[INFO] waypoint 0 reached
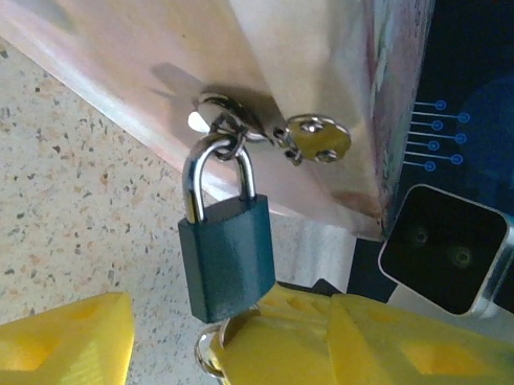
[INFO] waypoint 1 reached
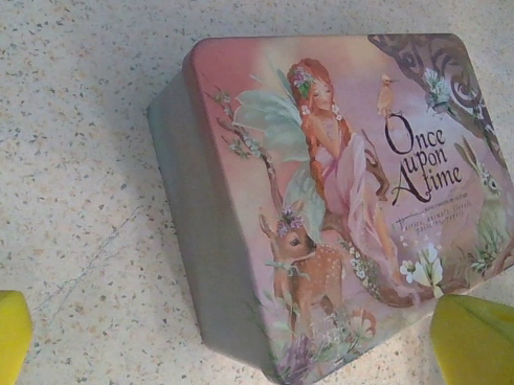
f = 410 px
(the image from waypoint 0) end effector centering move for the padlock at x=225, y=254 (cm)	0.1 to the left, 1.2 up
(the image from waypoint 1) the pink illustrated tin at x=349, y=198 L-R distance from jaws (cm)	6.7 to the right
